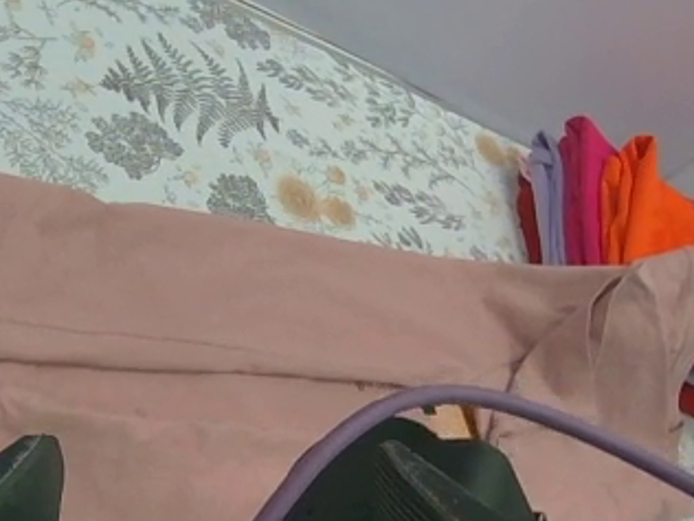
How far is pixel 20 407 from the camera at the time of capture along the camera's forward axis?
17.07 inches

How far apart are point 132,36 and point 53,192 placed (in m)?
0.176

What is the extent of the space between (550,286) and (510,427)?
13.2 cm

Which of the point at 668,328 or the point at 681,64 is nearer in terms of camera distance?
the point at 668,328

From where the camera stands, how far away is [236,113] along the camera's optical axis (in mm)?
676

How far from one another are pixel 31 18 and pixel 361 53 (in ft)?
1.173

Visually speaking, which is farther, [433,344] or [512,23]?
[512,23]

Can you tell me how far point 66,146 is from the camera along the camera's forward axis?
551 mm

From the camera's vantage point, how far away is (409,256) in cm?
71.9

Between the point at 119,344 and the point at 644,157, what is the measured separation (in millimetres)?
530

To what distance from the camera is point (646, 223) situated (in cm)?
79.7

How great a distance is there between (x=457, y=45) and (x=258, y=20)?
0.213 metres

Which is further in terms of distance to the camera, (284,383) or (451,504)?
(284,383)

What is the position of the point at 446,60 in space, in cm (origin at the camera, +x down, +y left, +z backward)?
(-19.1, -9.3, -88.3)

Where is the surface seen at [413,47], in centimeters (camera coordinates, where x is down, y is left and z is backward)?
(-20.0, -6.0, -86.4)

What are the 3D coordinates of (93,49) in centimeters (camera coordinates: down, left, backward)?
(-14.9, 18.0, -60.9)

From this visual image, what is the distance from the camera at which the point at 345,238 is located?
0.683 m

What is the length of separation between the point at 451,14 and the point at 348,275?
1.007ft

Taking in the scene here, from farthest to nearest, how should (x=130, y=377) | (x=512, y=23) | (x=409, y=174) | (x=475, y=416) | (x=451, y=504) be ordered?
(x=512, y=23) → (x=409, y=174) → (x=475, y=416) → (x=130, y=377) → (x=451, y=504)

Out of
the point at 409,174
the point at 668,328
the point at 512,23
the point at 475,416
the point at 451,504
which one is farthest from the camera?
the point at 512,23

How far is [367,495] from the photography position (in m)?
0.264

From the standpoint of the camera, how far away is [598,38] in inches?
34.74

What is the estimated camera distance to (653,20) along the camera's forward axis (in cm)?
87.2
